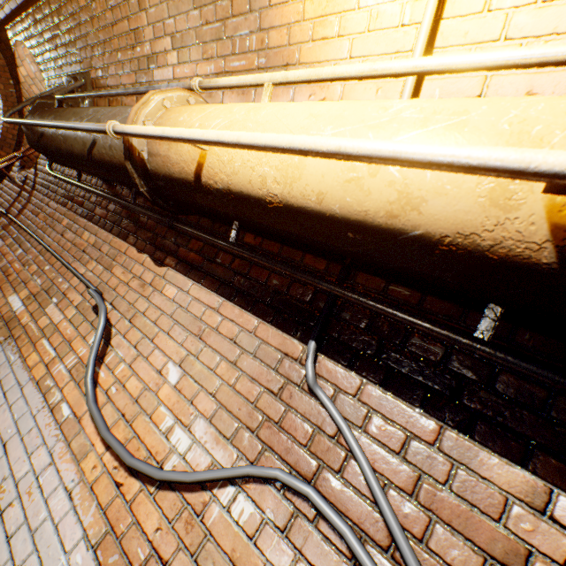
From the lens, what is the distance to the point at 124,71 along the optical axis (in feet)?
8.76

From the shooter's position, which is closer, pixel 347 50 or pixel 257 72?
pixel 347 50

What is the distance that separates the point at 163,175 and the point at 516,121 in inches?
49.9

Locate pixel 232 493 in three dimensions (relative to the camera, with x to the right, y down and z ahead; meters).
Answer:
(-0.21, 0.87, 1.17)

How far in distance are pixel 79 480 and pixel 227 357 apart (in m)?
0.91

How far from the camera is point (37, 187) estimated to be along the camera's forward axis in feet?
13.4

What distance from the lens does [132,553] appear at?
114 cm

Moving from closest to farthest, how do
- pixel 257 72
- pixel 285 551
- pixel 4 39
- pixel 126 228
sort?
pixel 285 551 < pixel 257 72 < pixel 126 228 < pixel 4 39

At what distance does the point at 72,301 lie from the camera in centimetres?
232

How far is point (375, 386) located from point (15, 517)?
5.95 ft

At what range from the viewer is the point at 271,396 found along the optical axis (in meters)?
1.34

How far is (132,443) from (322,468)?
0.97 metres

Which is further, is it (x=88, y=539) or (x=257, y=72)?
(x=257, y=72)

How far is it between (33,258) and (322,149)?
362 centimetres

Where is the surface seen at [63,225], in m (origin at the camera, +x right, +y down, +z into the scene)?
(-2.47, -0.65, 3.18)

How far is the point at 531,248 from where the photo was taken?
20.9 inches

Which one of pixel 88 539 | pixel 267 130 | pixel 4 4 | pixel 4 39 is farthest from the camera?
pixel 4 39

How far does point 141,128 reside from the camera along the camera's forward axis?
1.07 meters

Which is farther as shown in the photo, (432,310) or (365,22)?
(365,22)

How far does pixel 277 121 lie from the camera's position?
89 centimetres

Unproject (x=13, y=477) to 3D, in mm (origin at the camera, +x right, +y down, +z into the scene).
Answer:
(-1420, 1024, 1492)

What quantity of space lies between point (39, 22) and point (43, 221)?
2425 millimetres

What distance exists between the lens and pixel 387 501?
0.96 m
